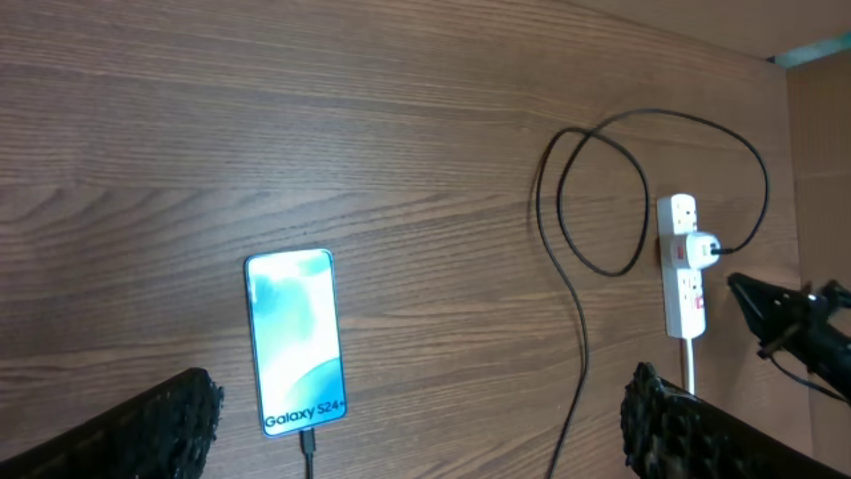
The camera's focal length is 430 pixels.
Sideways move to line up with the phone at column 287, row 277, please.
left 123 mm
Is the phone still farther away than 100 mm along the line the tool tip is pointing?
yes
